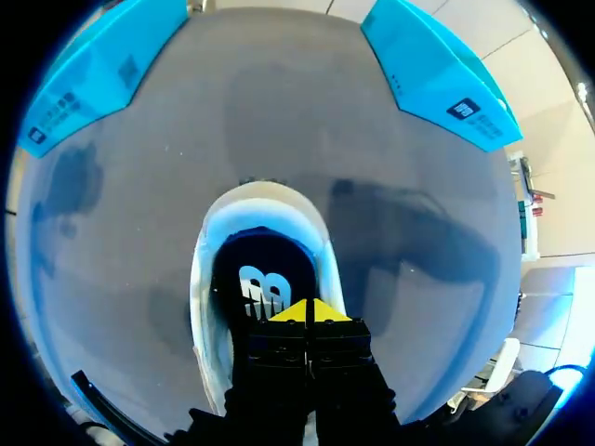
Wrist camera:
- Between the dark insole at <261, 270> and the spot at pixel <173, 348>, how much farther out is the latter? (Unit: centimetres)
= 4.2
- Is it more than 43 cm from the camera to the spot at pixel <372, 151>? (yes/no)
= no
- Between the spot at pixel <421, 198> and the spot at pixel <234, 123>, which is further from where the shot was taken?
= spot at pixel <421, 198>
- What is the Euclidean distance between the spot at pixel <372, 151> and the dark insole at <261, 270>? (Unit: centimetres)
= 19.8
